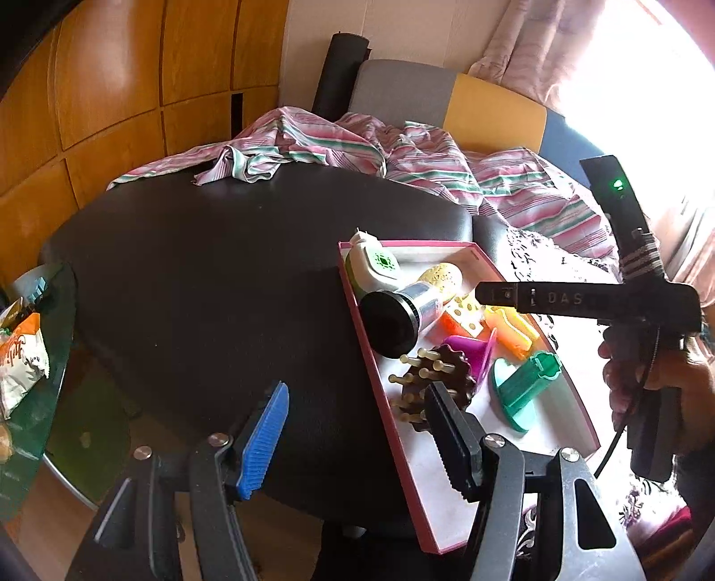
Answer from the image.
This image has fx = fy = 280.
From the camera's viewpoint, is the point at (325, 326) closer in than the point at (411, 423)? (Y/N)
N
Next, the distance between the point at (457, 261) and the point at (411, 423). (Unit: cm) Just the number.
23.5
How much farther into the scene does the point at (457, 261) lie than the point at (453, 507), in cm? Just the number.
19.1
Okay, how far behind the point at (140, 359) does the point at (497, 178) sit, in cm? Just the number.
44.7
How far into the scene is the point at (246, 426), counting from the camera, in cm? Just the number.
8.1
need distance the point at (453, 507) to the point at (140, 359)
(Unit: cm) Just the number.
29.6
Q: distance between the point at (497, 178) and the point at (325, 326), in cm? Just the number.
70.9
